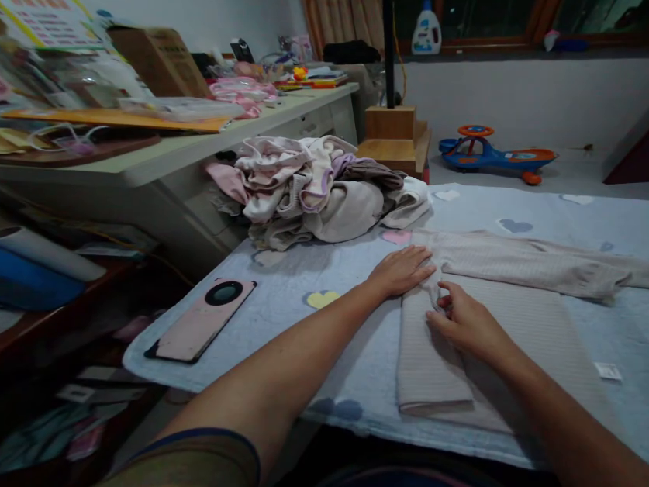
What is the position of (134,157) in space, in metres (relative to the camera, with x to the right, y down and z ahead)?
(-0.288, -0.182, 0.463)

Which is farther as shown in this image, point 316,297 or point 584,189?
point 584,189

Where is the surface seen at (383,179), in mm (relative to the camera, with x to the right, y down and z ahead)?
(124, -181, 492)

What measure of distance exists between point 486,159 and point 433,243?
1.713 metres

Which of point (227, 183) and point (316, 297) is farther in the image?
point (227, 183)

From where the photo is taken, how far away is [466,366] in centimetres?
28.4

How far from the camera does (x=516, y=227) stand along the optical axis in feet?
1.535

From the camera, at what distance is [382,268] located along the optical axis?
1.334 ft

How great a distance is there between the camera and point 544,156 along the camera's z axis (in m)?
1.365

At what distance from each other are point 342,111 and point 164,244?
1.004 meters

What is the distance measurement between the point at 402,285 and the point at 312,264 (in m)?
0.206

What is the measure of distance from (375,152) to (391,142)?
0.117m

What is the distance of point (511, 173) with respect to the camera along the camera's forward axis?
1.533 metres

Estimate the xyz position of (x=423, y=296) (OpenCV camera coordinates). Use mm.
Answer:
(165, 120, 382)

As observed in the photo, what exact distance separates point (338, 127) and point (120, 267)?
100.2cm

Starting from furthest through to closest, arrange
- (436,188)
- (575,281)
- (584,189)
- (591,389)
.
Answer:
(584,189)
(436,188)
(575,281)
(591,389)

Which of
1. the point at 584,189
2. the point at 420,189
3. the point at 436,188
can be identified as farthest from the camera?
the point at 584,189

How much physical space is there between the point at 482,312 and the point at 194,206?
0.569 meters

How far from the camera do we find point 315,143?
48.5cm

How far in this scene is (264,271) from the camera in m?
0.526

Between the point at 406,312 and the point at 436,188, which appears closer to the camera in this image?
the point at 406,312

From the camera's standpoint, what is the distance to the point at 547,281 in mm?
332

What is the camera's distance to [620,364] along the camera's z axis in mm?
232
